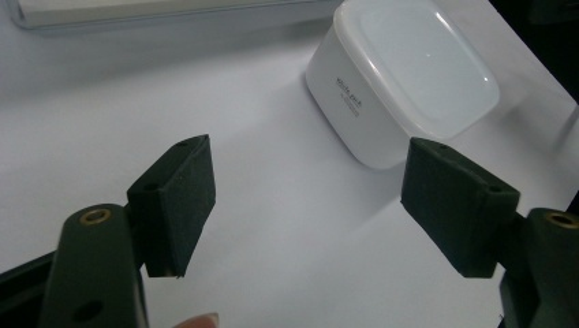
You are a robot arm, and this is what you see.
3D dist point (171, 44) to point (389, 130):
0.16 meters
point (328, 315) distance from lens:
0.17 meters
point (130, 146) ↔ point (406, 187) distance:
0.14 meters
